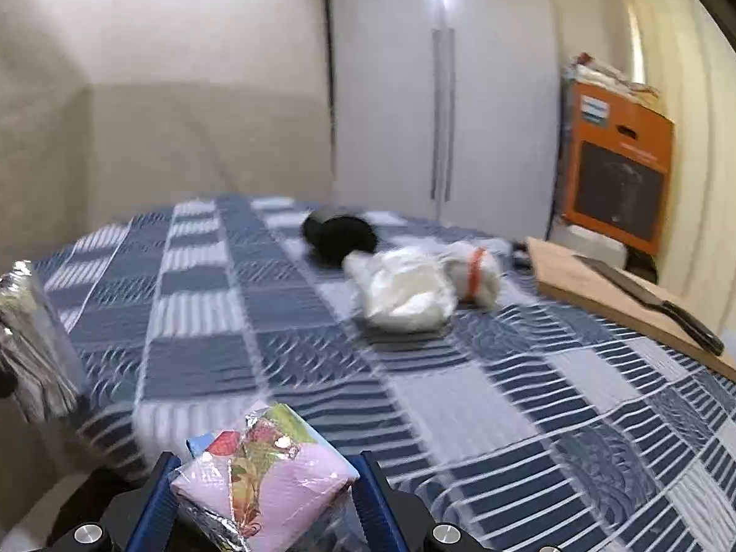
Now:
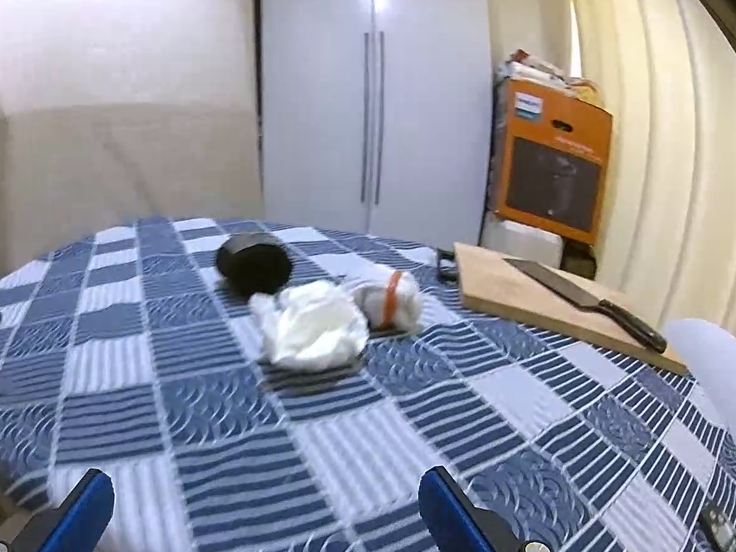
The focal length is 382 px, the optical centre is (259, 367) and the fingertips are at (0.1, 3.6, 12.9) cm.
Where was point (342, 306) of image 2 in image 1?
[430, 274]
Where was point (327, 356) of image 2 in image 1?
[417, 317]
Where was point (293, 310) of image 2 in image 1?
[386, 272]
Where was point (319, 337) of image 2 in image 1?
[411, 298]
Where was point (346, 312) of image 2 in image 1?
[434, 280]
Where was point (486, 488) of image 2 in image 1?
[566, 451]
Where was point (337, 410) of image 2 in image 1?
[427, 367]
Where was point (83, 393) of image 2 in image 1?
[171, 338]
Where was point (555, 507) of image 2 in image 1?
[628, 476]
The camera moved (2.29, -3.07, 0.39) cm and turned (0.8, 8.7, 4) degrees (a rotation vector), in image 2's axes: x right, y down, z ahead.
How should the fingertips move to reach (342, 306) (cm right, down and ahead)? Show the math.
In image 1: (430, 274)
Lens distortion: too large to triangulate
Estimated depth ≈ 27.6 cm
Right of the camera = (x − centre x) × depth / focal length = (342 − 259) × 27.6 / 382 = 6.0 cm
Down from the camera = (y − centre y) × depth / focal length = (306 − 367) × 27.6 / 382 = -4.4 cm
From the fingertips = (right, down, depth) − fingertips = (6.0, -4.4, 27.6) − (0.1, 3.6, 12.9) = (5.9, -8.0, 14.7) cm
Is that point where the fingertips would close? no
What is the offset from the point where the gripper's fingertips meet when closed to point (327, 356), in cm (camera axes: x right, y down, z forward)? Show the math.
In image 1: (417, 317)
Lens distortion: too large to triangulate
Estimated depth ≈ 26.0 cm
Right of the camera = (x − centre x) × depth / focal length = (327 − 259) × 26.0 / 382 = 4.6 cm
Down from the camera = (y − centre y) × depth / focal length = (356 − 367) × 26.0 / 382 = -0.7 cm
From the fingertips = (right, down, depth) − fingertips = (4.6, -0.7, 26.0) − (0.1, 3.6, 12.9) = (4.5, -4.3, 13.1) cm
Is that point where the fingertips would close? no
